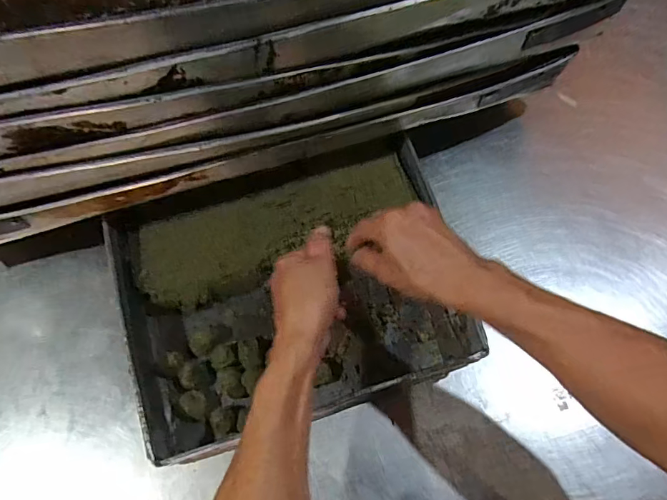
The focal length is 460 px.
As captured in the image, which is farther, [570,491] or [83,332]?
[83,332]

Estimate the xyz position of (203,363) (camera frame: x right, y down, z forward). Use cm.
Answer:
(-14.8, 12.9, 52.4)

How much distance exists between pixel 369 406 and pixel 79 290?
1.244 ft

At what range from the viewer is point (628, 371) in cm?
30.3

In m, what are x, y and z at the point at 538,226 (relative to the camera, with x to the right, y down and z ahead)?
(0.265, -0.030, 0.595)

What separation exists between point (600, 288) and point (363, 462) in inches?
13.49

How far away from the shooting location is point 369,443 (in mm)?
491

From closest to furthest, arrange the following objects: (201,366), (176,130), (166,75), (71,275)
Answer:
1. (166,75)
2. (176,130)
3. (201,366)
4. (71,275)

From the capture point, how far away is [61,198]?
1.570 feet

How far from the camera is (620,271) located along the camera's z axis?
0.553 metres

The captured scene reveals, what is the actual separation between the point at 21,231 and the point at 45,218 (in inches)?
1.23

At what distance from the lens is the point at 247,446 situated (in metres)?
0.342

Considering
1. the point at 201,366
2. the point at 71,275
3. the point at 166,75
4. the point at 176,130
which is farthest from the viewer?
the point at 71,275

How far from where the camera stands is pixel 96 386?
522 millimetres

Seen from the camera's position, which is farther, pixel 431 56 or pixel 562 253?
pixel 562 253

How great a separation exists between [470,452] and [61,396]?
45.5cm

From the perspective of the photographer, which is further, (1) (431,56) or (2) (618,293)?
(2) (618,293)

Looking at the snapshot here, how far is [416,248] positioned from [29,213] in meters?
0.405

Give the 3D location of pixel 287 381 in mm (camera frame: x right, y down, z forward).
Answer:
(-36, 103, 359)

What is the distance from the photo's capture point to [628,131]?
65.6 centimetres

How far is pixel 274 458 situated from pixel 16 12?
0.443m

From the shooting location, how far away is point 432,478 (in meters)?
0.475

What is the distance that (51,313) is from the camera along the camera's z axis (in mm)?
562
